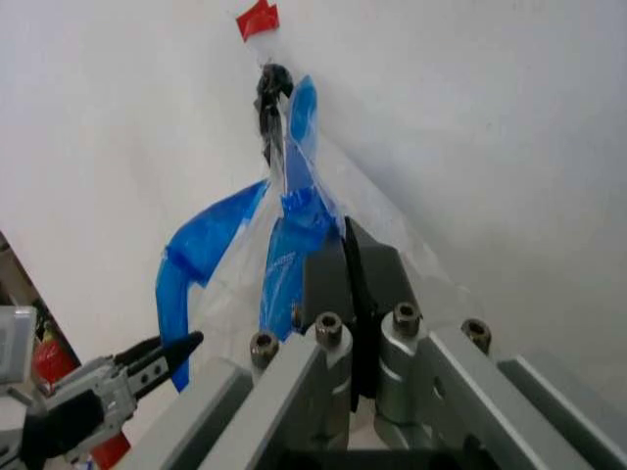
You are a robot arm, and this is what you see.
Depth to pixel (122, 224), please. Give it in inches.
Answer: 24.6 inches
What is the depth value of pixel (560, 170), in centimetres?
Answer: 37.4 centimetres
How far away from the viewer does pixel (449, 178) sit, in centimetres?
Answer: 41.5 centimetres
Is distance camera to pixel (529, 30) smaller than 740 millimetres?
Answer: Yep
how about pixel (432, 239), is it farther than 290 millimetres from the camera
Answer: Yep
